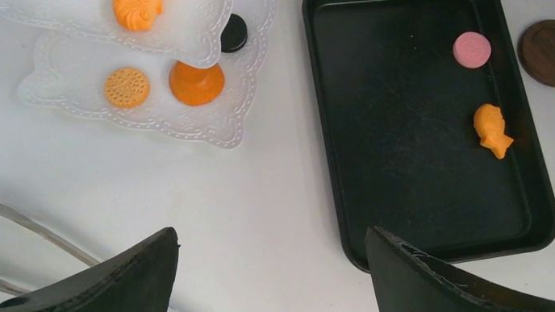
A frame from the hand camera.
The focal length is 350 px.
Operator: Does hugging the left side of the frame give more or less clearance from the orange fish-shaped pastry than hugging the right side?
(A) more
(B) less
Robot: A
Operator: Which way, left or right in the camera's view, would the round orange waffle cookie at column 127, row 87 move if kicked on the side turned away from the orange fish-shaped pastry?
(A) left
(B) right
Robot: B
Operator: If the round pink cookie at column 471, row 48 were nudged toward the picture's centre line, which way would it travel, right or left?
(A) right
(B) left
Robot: B
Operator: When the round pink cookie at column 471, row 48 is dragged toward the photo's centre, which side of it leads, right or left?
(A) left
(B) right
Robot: A
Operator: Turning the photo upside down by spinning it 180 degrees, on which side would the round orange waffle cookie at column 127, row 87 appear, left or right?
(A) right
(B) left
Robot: A
